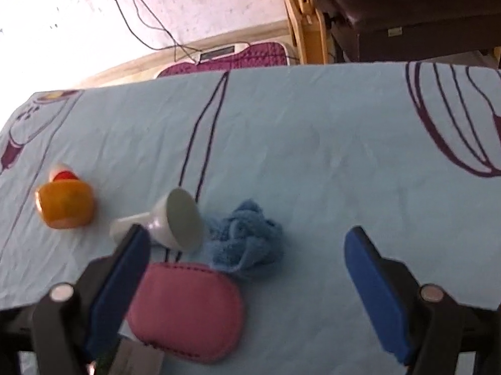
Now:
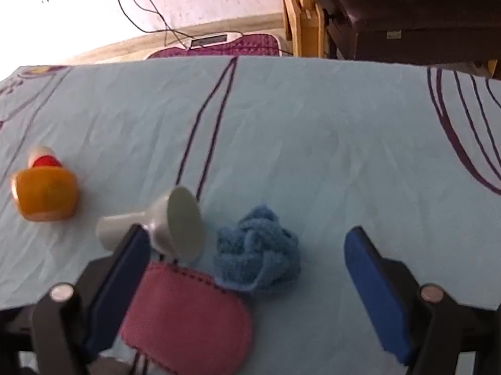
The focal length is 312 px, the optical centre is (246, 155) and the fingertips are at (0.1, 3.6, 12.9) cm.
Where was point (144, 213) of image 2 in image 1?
[149, 213]
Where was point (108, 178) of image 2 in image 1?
[120, 187]
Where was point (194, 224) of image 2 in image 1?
[193, 221]
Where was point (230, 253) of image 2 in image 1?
[218, 240]
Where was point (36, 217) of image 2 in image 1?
[58, 224]
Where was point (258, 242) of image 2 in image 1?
[242, 230]
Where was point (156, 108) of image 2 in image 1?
[159, 123]
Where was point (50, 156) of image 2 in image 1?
[68, 171]
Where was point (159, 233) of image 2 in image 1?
[162, 230]
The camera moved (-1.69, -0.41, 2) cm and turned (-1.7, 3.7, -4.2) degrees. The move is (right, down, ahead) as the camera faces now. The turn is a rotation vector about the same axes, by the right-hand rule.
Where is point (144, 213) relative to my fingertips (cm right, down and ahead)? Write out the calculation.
In image 1: (149, 213)
Lens distortion: small
With the camera's turn undone = (149, 213) rotated by (1.7, -3.7, 4.2) degrees = (123, 197)
Shift in x = 123 − 144 = -21 px
Pixels from centre = 123 − 246 = -123 px
Depth = (focal length × move right − pixels from centre × move ahead) / shift = (312 × (-1.69) − (-123) × 2) / (-21) = (-527.28 − (-246)) / (-21) = -281.28 / (-21) = 13.4 cm
Right of the camera ≈ -4.6 cm
Down from the camera ≈ 2.7 cm
From the fingertips = (right, down, depth) − fingertips = (-4.6, 2.7, 13.4) − (0.1, 3.6, 12.9) = (-4.7, -0.9, 0.5) cm
Would closing now pinch that exact spot? maybe
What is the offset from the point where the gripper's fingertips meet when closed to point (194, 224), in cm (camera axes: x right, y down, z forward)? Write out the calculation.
In image 1: (193, 221)
Lens distortion: small
With the camera's turn undone = (193, 221) rotated by (1.7, -3.7, 4.2) degrees = (168, 207)
Shift in x = 168 − 194 = -26 px
Pixels from centre = 168 − 246 = -78 px
Depth = (focal length × move right − pixels from centre × move ahead) / shift = (312 × (-1.69) − (-78) × 2) / (-26) = (-527.28 − (-156)) / (-26) = -371.28 / (-26) = 14.3 cm
Right of the camera ≈ -2.5 cm
Down from the camera ≈ 3.3 cm
From the fingertips = (right, down, depth) − fingertips = (-2.5, 3.3, 14.3) − (0.1, 3.6, 12.9) = (-2.6, -0.3, 1.4) cm
Would closing now pinch that exact spot? maybe
